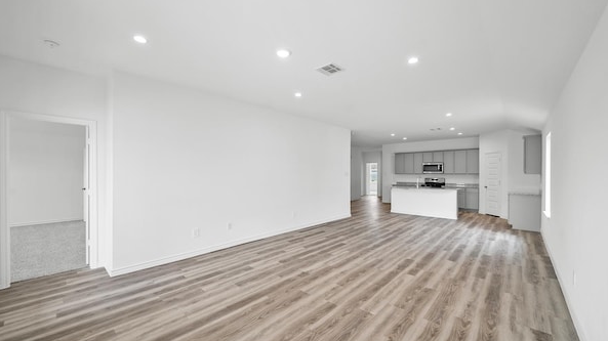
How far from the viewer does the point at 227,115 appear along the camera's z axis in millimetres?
4494

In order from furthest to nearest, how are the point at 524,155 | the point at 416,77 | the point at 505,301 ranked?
1. the point at 524,155
2. the point at 416,77
3. the point at 505,301

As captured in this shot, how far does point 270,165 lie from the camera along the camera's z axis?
5.26 meters

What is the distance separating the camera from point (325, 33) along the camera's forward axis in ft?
7.67

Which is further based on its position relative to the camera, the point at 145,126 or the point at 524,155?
the point at 524,155

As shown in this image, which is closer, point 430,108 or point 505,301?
point 505,301

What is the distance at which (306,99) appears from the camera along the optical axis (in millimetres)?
4532

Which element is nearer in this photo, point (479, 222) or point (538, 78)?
point (538, 78)

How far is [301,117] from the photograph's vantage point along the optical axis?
6.00m

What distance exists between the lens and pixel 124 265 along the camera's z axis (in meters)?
3.38

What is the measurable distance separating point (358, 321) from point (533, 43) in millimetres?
3046

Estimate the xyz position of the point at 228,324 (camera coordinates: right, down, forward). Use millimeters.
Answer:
(-695, 1416, 2245)

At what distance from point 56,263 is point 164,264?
1.57 meters

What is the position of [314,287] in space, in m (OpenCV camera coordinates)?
(0.13, 1.41, 2.94)

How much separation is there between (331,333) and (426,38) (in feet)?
9.39

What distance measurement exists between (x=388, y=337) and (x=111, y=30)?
12.4 feet

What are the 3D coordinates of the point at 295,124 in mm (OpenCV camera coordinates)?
(-187, -1099, 5866)

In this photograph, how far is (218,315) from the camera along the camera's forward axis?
2.38 m

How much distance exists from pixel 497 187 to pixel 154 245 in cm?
931

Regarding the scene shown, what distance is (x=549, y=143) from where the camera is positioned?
4521 mm

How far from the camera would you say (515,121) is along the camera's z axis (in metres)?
5.73

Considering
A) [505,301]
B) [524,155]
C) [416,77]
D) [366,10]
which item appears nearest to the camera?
[366,10]

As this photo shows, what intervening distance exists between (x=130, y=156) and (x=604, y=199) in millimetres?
4773
